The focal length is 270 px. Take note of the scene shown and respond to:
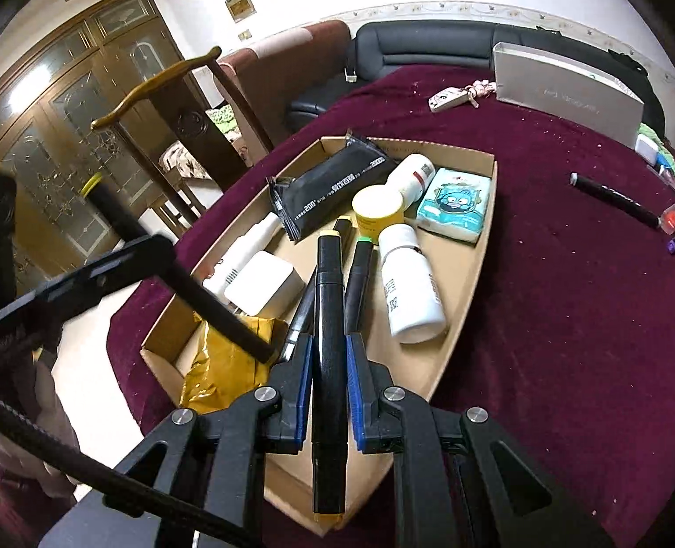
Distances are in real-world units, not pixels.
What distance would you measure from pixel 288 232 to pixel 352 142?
0.119 metres

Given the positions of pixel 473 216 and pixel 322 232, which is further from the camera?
pixel 322 232

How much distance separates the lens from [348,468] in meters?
0.133

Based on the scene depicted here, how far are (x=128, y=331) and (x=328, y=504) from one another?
0.929ft

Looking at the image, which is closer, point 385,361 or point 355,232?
point 385,361

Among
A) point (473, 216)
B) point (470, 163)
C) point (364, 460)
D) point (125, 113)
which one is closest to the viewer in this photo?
point (364, 460)

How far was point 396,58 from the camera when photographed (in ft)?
3.678

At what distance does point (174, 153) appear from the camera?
185.6 cm

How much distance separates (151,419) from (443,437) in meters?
0.240

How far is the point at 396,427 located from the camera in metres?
0.069

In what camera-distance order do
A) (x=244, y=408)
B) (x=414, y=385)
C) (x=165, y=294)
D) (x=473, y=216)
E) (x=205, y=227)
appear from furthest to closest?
(x=205, y=227) > (x=165, y=294) > (x=473, y=216) > (x=414, y=385) > (x=244, y=408)

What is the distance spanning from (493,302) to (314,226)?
0.550ft

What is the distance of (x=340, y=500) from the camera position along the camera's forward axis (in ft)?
0.263

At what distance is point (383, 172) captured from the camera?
0.252 meters

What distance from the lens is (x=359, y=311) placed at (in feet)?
0.593

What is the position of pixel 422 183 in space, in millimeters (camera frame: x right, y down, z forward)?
(76, -79, 223)

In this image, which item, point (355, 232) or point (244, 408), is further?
point (355, 232)

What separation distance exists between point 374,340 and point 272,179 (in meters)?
0.185

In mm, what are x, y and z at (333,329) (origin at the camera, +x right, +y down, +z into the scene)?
(-2, 25, 119)

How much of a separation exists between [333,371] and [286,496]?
0.261 ft

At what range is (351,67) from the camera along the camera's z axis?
1.275 meters

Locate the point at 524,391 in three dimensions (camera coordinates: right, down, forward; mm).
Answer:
(120, 74, 131)

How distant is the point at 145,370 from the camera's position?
20.1 cm
